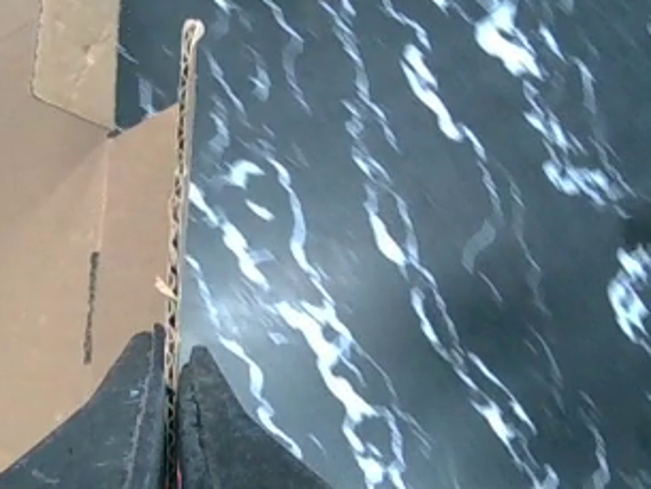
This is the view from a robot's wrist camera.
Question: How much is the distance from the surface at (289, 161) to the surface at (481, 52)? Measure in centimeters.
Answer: 12.2 cm

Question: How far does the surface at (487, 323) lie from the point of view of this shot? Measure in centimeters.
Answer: 42.5 cm

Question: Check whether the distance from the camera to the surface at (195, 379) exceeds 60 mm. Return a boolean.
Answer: True

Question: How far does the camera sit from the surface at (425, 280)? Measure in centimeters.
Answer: 42.3 cm

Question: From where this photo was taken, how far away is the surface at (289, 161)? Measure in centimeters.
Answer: 42.0 cm

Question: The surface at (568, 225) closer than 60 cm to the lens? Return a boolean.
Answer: True

